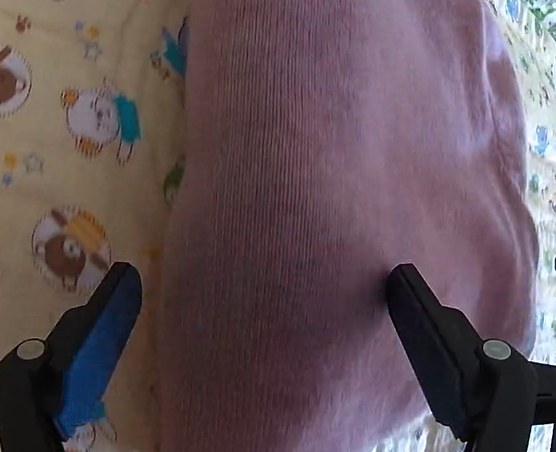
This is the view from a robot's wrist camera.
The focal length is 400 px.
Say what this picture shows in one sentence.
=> A folded pinkish fabric item lies on a cream cloth printed with cartoon animals, with dark gripper fingers on either side at the bottom.
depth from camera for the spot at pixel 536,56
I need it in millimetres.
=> It's about 420 mm away.
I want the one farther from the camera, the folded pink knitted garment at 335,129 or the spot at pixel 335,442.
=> That would be the spot at pixel 335,442.
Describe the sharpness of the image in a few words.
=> Somewhat soft and blurry.
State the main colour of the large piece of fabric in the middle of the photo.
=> The large piece of fabric is a dusty pink or mauve colour.
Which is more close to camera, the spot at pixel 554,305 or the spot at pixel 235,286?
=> That's the spot at pixel 235,286.
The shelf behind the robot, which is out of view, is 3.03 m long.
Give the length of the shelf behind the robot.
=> The shelf behind the robot is 3.03 m long.
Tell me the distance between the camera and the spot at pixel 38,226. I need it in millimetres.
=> Close to 134 mm.
